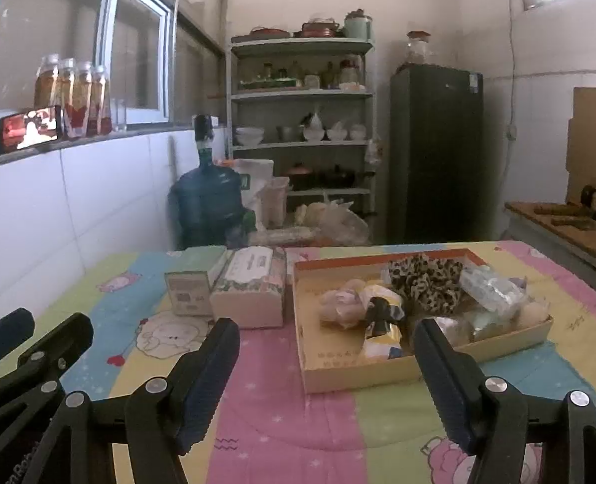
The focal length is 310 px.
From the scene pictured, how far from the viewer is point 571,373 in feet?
0.688

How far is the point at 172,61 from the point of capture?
3.669 feet

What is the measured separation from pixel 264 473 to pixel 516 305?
0.962 ft

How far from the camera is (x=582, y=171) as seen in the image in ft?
3.369

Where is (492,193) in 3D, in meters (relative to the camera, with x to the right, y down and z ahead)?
(1.420, -0.365, 1.918)

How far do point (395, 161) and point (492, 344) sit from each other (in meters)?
2.028

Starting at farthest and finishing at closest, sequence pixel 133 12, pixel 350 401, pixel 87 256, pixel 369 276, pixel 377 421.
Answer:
pixel 133 12
pixel 87 256
pixel 369 276
pixel 350 401
pixel 377 421

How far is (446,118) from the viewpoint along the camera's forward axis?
1.706m

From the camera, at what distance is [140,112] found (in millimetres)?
961

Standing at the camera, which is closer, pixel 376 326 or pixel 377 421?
pixel 377 421

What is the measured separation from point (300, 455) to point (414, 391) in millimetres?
120

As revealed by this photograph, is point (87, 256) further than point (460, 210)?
No

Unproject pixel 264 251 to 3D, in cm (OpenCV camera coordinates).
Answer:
(-4.9, 1.4, 44.0)

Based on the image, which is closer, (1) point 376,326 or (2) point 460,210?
(1) point 376,326

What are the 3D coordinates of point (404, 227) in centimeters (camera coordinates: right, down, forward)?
(72.1, -9.9, 200.1)

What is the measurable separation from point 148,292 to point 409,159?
70.64 inches

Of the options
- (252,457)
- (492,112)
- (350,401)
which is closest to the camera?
(252,457)

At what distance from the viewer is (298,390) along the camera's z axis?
10.53 inches

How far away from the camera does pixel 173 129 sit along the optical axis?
3.697 feet

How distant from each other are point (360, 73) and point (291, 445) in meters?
2.398

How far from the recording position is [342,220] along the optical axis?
120.7 cm

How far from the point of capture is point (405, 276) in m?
0.340

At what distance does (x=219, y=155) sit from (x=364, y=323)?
5.592ft
